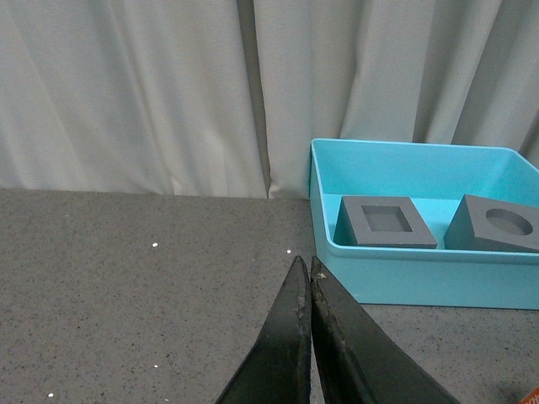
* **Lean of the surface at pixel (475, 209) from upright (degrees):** 87
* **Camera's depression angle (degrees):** 35
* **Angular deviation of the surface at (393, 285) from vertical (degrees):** 7
